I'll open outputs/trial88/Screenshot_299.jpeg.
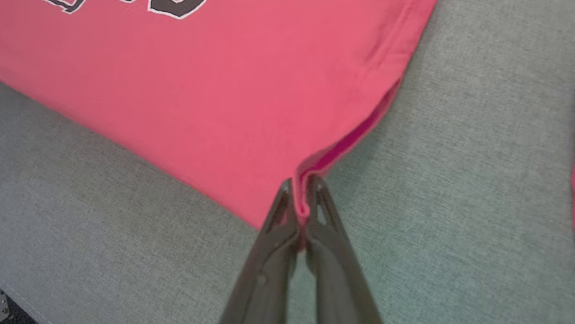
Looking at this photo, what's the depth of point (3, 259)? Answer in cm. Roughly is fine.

22

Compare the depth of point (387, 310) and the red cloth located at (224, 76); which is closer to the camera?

point (387, 310)

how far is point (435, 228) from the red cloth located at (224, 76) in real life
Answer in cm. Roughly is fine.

15

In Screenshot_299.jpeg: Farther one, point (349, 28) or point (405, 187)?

point (349, 28)

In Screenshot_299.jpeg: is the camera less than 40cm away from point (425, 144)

Yes.

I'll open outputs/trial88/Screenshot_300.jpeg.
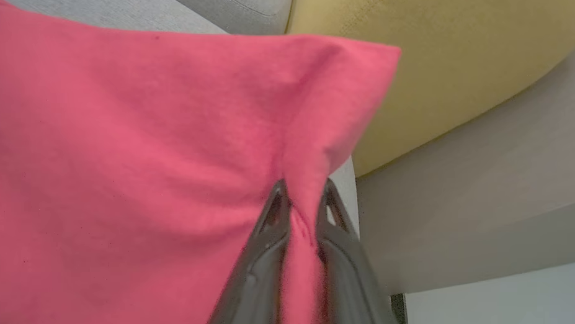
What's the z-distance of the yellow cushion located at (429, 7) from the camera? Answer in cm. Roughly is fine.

35

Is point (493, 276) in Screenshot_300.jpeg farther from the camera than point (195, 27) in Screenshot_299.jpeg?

Yes.

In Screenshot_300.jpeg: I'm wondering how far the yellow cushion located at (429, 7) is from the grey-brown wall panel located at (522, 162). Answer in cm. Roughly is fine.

25

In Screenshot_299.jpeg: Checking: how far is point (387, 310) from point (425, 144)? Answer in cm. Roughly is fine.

9

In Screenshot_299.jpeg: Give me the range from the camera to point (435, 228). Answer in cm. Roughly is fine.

15

